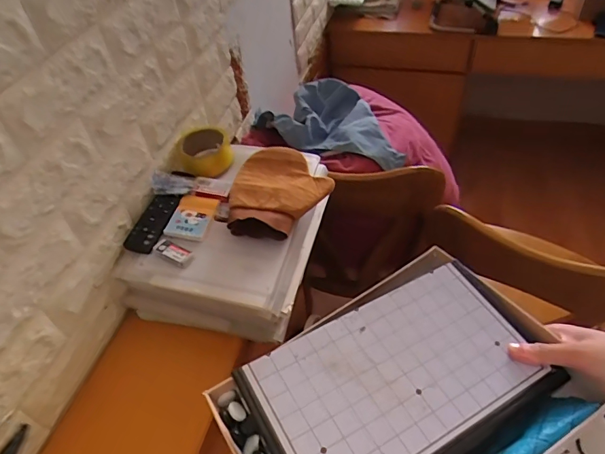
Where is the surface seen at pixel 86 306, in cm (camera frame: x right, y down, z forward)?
(-30.7, 11.3, 63.5)

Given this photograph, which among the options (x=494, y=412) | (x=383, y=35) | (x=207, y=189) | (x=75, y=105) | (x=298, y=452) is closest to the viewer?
(x=298, y=452)

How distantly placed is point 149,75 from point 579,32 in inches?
55.53

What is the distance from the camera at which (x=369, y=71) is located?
1.738 metres

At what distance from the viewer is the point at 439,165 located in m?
1.092

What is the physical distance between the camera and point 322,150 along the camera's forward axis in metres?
0.972

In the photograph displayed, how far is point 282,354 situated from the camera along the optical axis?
407 millimetres

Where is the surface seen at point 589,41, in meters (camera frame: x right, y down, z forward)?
(0.916, -0.594, 1.425)

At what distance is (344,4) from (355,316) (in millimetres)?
1556

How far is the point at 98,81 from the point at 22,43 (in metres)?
0.124

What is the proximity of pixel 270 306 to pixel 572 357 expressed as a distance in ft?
1.189

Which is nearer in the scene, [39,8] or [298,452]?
[298,452]

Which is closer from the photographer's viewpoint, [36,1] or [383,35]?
[36,1]

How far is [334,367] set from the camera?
39.9cm

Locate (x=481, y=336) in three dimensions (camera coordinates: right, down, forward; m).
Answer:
(0.173, 0.106, 0.431)

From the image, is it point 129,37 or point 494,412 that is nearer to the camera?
point 494,412

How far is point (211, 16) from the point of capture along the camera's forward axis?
87.0cm

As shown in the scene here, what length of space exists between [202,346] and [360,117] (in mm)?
611

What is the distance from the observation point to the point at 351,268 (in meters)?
1.226

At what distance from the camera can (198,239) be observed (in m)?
0.678

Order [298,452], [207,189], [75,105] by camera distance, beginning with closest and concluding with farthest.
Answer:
1. [298,452]
2. [75,105]
3. [207,189]

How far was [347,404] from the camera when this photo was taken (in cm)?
37.7

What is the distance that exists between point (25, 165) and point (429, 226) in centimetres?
76.4
